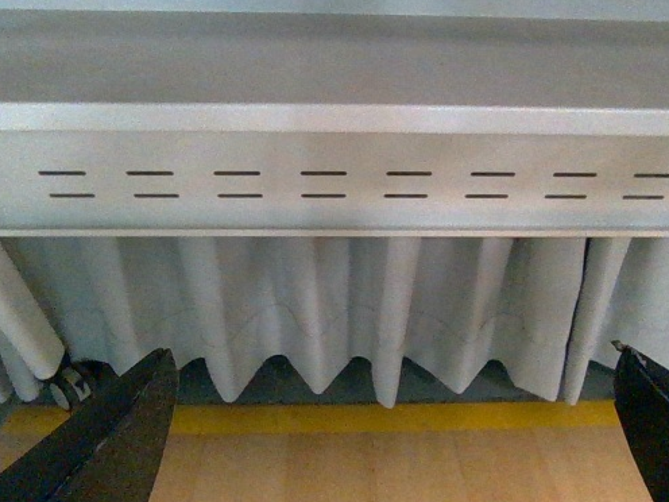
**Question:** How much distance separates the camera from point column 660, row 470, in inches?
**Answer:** roughly 3.4 inches

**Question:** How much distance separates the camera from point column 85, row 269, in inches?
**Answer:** roughly 27.8 inches

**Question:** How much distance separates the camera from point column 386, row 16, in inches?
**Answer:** roughly 20.6 inches

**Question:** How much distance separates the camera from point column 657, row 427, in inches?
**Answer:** roughly 3.4 inches

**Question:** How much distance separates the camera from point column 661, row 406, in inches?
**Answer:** roughly 3.3 inches

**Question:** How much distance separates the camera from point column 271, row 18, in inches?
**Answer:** roughly 19.9 inches

